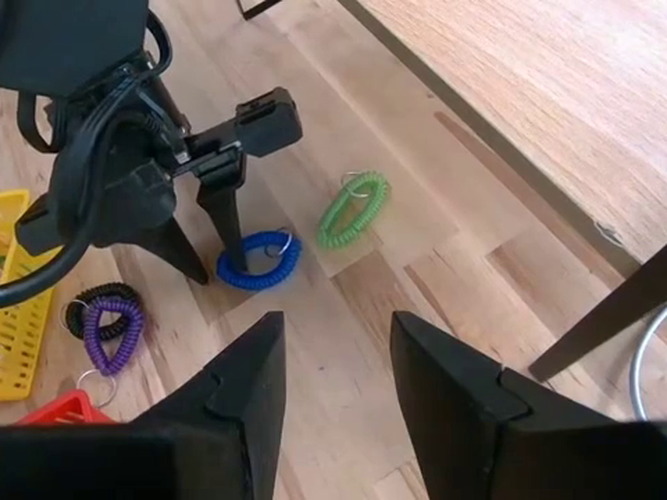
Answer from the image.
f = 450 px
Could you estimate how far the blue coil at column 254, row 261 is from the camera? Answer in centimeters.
I'd say 32.1 cm.
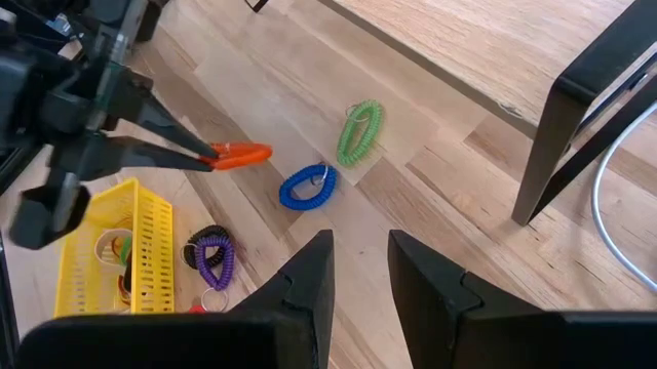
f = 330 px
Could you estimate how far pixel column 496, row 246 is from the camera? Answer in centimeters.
I'd say 24.5 cm.
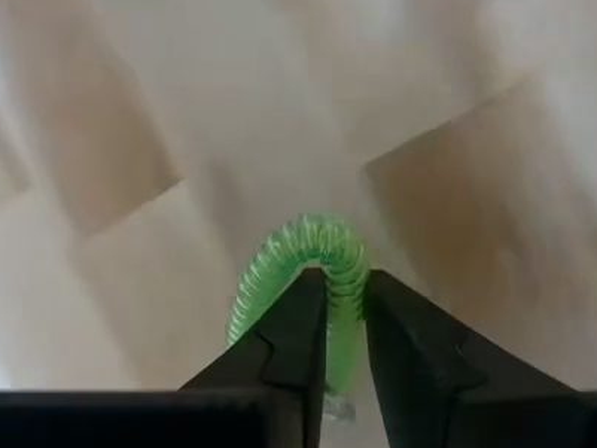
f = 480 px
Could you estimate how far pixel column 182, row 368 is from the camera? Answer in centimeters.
I'd say 14.4 cm.
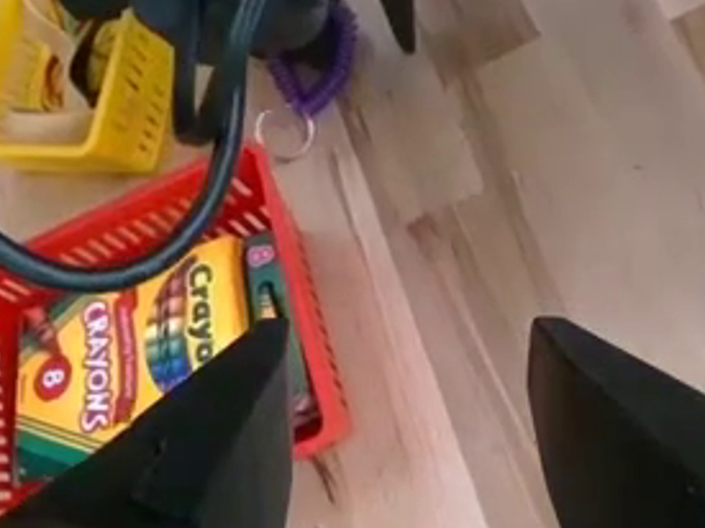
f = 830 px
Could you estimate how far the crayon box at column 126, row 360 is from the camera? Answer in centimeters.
I'd say 30.8 cm.
